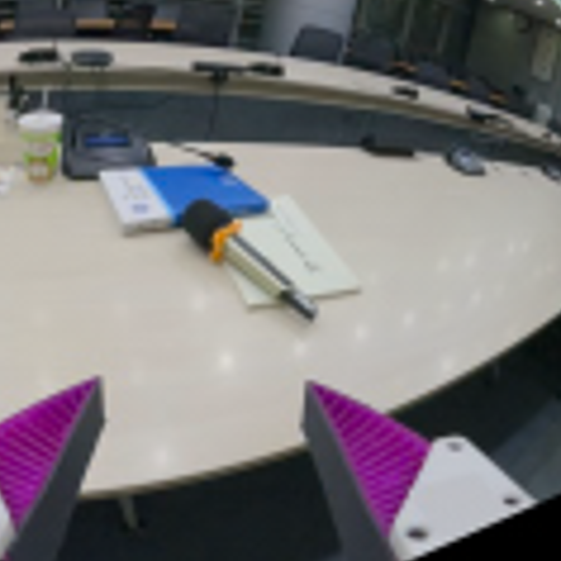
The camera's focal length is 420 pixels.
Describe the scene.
A microphone with a black foam top and an orange band lies on a pale curved table, resting on papers beside a blue and white booklet. A cup and a dark desk device sit to the left, and more tabletop and dark chairs are visible in the background. Two gripper fingers with purple ridged inner faces reach in from the bottom.
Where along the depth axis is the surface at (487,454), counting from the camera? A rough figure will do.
1.4 meters
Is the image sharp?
No, it's rather blurry and low in detail.
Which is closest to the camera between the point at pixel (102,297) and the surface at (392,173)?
the point at pixel (102,297)
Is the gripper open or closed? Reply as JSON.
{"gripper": "open"}
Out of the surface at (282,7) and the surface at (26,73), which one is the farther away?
the surface at (282,7)
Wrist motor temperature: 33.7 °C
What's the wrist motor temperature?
33.7 °C
